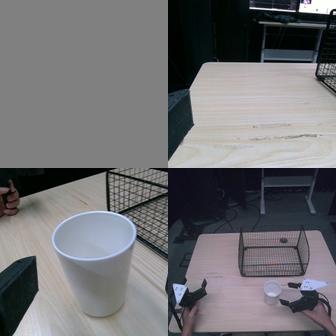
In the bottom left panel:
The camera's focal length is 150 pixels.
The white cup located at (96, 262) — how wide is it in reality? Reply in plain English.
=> Approximately 64 millimeters.
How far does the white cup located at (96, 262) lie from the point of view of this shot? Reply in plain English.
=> Somewhere near 111 millimeters.
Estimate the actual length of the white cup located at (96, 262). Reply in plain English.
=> I'd guess 115 millimeters.
